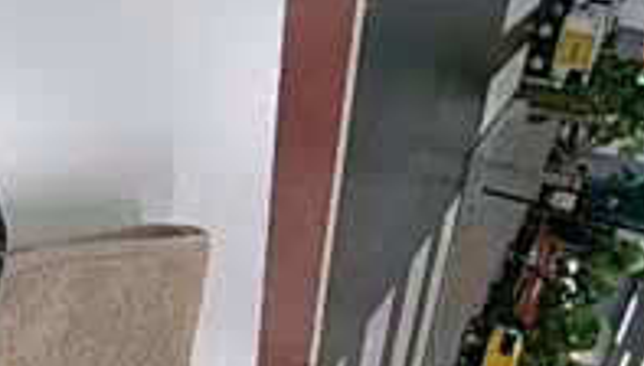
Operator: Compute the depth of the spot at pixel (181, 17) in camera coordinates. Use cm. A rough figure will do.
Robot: 38 centimetres.
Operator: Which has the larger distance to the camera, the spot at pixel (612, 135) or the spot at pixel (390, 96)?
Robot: The spot at pixel (612, 135).
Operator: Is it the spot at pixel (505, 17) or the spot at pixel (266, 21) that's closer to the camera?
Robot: The spot at pixel (266, 21).
